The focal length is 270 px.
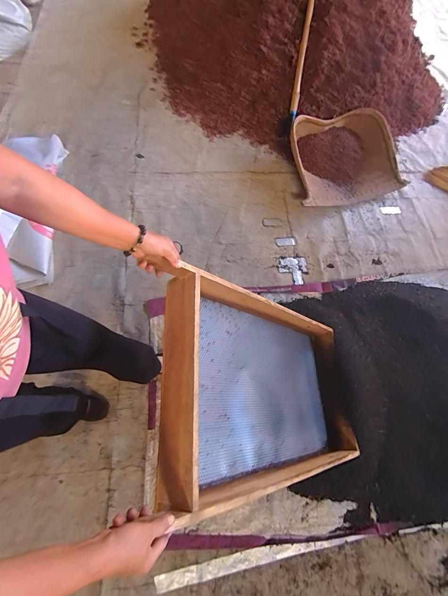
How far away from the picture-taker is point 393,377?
1172mm

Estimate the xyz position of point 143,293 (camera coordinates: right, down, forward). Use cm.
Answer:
(-38.4, -2.1, 129.7)

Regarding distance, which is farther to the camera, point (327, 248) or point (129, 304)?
point (327, 248)

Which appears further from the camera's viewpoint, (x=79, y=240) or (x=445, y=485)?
(x=79, y=240)

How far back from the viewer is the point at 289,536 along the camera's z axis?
3.210 ft

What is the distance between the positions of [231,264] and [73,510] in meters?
1.167

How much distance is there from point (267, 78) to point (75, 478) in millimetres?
2209

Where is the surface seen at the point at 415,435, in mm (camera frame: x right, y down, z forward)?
(767, 551, 1089)

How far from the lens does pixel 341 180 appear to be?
1.605m

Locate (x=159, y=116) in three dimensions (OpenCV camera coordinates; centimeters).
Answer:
(-41.4, -115.7, 173.3)

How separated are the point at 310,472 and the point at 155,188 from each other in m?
1.483

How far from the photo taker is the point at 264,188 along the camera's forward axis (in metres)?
1.596

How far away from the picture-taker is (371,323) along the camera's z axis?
127.6 centimetres

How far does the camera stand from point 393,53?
61.02 inches

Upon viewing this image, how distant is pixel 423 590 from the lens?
933 millimetres

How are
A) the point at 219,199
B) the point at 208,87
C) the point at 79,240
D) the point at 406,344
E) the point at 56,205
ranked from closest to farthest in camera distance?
the point at 56,205 → the point at 406,344 → the point at 79,240 → the point at 219,199 → the point at 208,87

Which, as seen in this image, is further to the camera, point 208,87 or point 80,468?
point 208,87

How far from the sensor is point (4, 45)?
1679mm

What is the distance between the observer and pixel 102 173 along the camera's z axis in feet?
5.000

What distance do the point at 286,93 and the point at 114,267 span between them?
1414 mm

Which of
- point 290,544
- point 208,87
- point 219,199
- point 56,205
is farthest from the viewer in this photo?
point 208,87

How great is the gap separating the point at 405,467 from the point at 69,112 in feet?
8.376

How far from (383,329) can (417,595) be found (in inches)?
36.88
